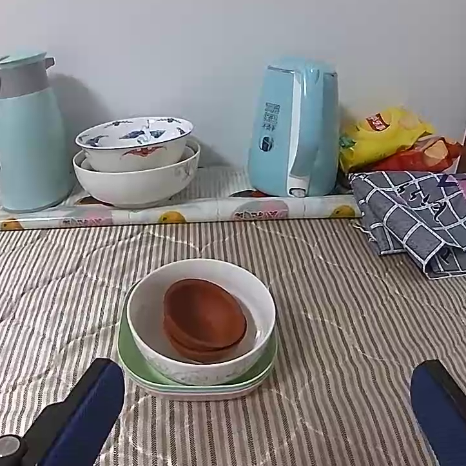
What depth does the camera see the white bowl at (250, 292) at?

approximately 35.9 cm

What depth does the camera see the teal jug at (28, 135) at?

approximately 48.6 cm

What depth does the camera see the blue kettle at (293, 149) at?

approximately 53.9 cm

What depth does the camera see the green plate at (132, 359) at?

approximately 31.6 cm

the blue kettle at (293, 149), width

approximately 12.8 cm

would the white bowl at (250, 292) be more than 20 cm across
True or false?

false

